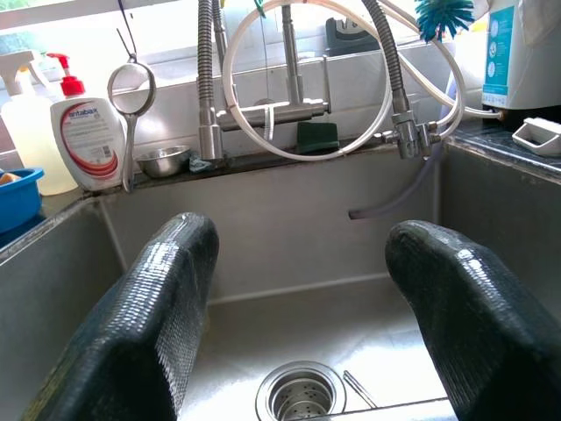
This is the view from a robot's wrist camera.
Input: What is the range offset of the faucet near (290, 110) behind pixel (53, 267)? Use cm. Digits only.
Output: 9.6
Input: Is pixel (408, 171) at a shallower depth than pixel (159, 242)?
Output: Nope.
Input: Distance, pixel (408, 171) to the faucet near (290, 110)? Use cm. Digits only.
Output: 19.8
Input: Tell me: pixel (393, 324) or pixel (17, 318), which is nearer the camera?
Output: pixel (17, 318)
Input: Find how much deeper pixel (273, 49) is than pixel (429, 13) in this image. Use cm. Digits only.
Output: 14.6
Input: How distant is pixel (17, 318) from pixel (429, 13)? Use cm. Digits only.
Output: 51.9
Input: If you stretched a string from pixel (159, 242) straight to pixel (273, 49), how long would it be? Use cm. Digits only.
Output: 50.1
